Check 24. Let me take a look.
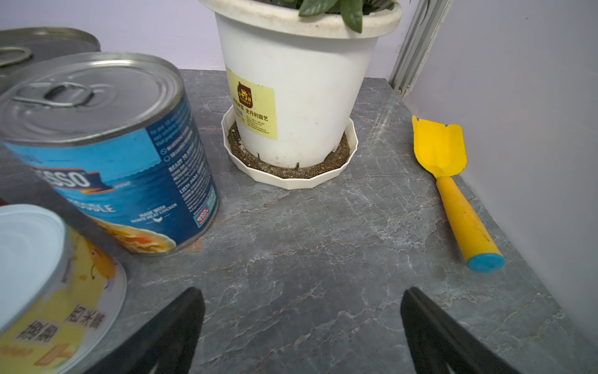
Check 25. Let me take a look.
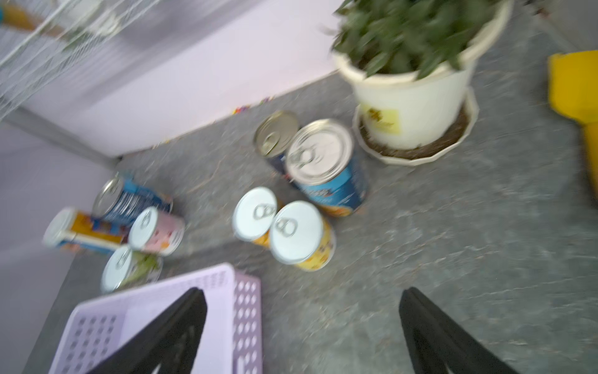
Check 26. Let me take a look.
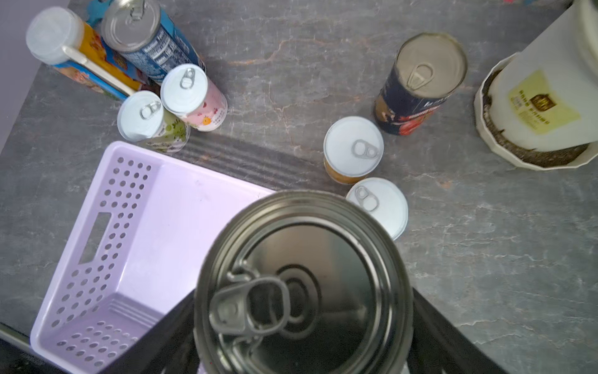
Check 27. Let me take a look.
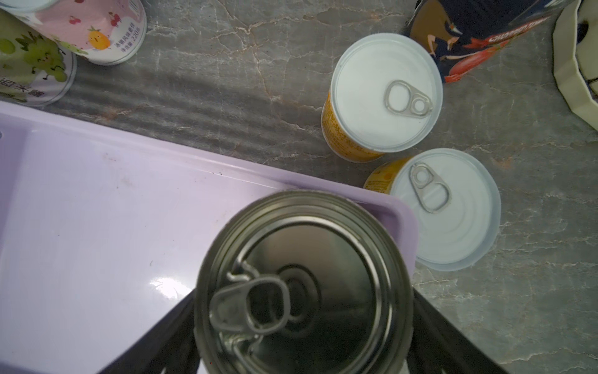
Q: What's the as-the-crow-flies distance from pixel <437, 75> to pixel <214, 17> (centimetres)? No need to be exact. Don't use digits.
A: Twenty centimetres
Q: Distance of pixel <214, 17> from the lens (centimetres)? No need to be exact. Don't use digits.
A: Twenty centimetres
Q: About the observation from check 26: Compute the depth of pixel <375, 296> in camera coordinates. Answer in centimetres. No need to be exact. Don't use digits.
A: Nine centimetres
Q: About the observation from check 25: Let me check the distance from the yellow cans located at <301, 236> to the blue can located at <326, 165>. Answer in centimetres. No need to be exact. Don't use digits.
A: Nine centimetres
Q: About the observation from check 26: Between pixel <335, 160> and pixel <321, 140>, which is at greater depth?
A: Pixel <321, 140>
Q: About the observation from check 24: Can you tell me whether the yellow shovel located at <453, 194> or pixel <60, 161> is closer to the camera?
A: Pixel <60, 161>
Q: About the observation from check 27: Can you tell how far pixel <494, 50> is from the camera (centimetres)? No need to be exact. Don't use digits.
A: Sixteen centimetres
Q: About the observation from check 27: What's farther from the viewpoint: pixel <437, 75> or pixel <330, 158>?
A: Pixel <330, 158>
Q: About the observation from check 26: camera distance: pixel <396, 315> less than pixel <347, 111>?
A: Yes
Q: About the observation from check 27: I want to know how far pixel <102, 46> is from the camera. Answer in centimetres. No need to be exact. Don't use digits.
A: Eighteen centimetres
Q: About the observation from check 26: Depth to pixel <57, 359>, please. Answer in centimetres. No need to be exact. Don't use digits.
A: Twenty-four centimetres
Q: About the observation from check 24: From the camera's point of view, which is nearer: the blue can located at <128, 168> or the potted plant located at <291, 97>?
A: The blue can
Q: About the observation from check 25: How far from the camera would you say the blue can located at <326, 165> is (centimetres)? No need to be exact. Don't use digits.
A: Twenty-four centimetres
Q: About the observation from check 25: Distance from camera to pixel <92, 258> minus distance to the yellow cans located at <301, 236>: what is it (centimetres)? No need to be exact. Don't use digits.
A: Twenty-seven centimetres
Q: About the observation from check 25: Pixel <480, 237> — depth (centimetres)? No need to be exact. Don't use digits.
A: Twenty-four centimetres
